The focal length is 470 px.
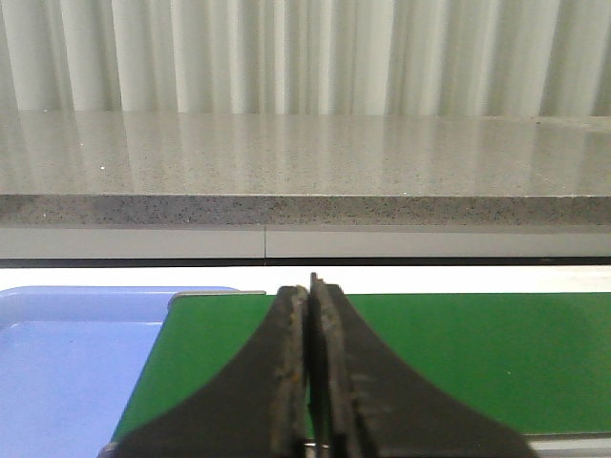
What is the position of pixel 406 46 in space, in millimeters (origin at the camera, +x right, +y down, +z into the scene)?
(224, -362, 1054)

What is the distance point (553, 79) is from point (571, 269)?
0.664 m

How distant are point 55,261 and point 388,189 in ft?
1.384

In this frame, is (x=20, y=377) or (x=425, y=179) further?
(x=425, y=179)

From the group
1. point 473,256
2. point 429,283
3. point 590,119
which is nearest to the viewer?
point 429,283

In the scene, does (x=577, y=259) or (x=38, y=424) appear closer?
(x=38, y=424)

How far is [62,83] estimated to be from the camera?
110.3 centimetres

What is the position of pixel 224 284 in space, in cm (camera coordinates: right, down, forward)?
(-9.5, 8.9, 54.3)

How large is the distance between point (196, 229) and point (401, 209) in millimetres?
251

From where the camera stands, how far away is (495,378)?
11.73 inches

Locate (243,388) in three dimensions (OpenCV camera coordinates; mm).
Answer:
(-9, 27, 70)

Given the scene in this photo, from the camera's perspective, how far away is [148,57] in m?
1.077

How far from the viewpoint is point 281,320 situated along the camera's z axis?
3.86 inches

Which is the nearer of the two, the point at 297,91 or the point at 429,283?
the point at 429,283

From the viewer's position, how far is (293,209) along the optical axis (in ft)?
1.846

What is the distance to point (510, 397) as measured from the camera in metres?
0.282

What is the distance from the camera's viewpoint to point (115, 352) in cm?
42.4

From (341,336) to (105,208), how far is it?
52.9 centimetres

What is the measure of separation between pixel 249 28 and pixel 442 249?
2.316 feet

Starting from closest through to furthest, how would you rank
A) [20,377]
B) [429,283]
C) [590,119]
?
[20,377], [429,283], [590,119]

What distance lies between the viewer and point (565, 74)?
1.073m

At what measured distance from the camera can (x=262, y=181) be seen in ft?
1.994

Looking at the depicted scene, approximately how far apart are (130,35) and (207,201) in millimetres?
669
